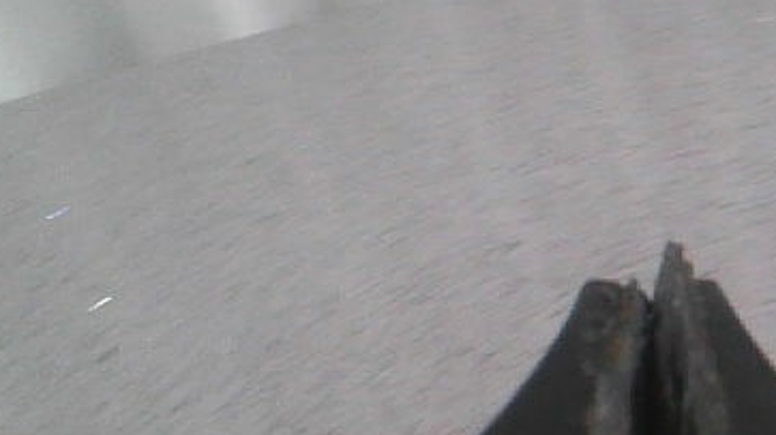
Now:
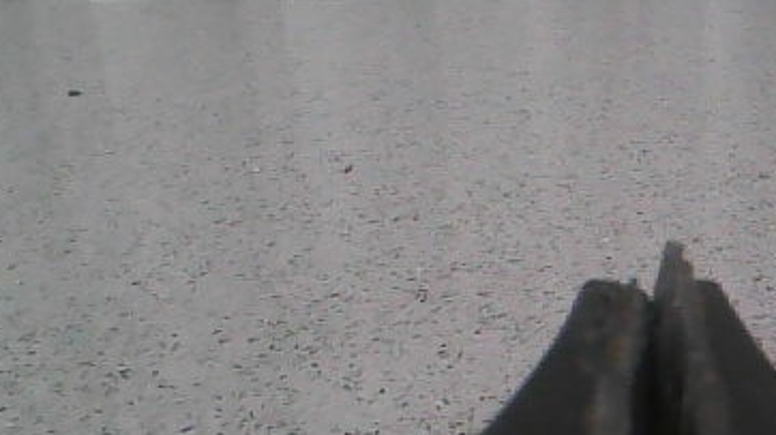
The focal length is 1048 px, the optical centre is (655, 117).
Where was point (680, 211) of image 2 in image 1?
[437, 319]
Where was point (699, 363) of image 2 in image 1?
on the gripper
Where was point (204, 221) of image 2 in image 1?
out of view
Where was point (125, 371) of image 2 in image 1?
out of view
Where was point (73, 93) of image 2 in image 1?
out of view
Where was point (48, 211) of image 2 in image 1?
out of view
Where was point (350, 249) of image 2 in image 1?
out of view
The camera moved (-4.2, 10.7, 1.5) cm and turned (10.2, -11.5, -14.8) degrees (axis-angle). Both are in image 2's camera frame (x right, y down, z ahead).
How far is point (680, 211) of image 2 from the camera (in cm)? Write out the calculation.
In image 1: (437, 319)
Lens distortion: small
Corrected for the turn = (437, 319) rotated by (-10.2, 11.5, 14.8) degrees = (574, 474)
Shift in y = 474 − 211 = 263 px
Pixels from centre = 474 − 117 = 357 px
Depth = (focal length × move down − pixels from centre × move ahead) ÷ shift = (1048 × 10.7 − 357 × 1.5) ÷ 263 = (11213.6 − 535.5) ÷ 263 = 10678.1 ÷ 263 = 40.6 cm
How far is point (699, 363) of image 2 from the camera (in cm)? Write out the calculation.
In image 1: it moves with the camera, so can't triangulate
Estimated depth ≈ 9.7 cm
